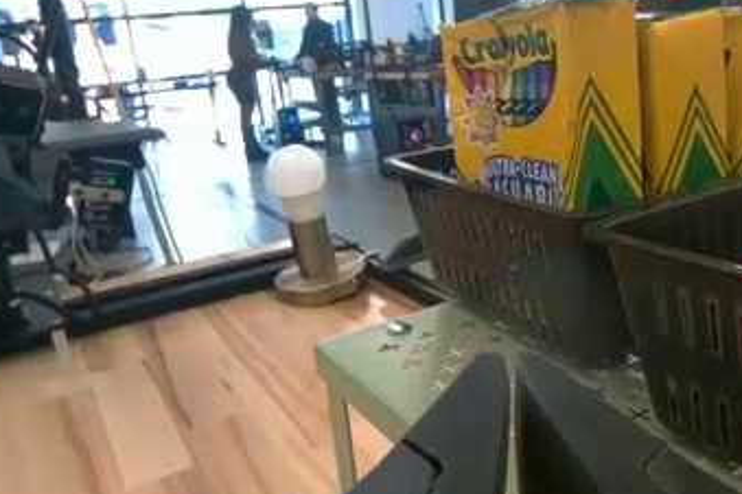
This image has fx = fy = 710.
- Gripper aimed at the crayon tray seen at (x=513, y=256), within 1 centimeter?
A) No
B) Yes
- A)
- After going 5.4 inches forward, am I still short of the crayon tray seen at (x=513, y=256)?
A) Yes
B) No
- B)
